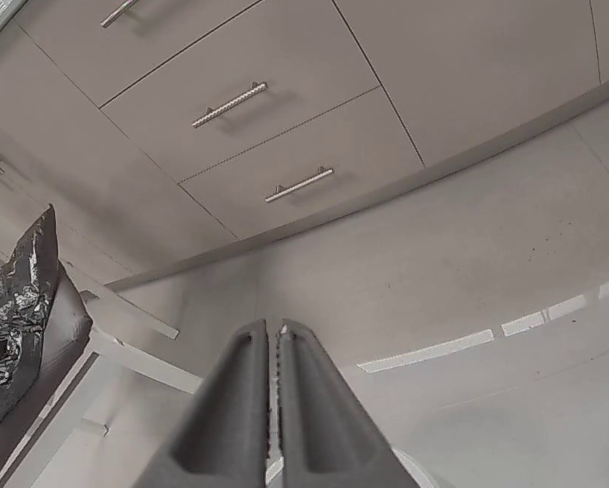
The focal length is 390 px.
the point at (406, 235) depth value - 0.825m.
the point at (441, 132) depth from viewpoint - 0.662m.
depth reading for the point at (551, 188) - 0.687m.
